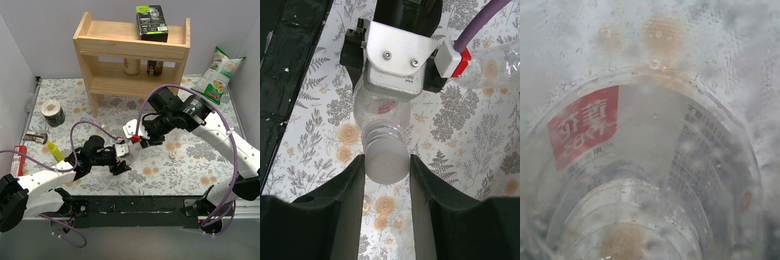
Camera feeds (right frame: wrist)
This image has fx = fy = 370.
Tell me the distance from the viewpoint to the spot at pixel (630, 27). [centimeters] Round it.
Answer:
27
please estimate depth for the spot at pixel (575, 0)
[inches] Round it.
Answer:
11
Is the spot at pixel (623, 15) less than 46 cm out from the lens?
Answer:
Yes
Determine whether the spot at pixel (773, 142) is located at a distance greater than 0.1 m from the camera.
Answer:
Yes
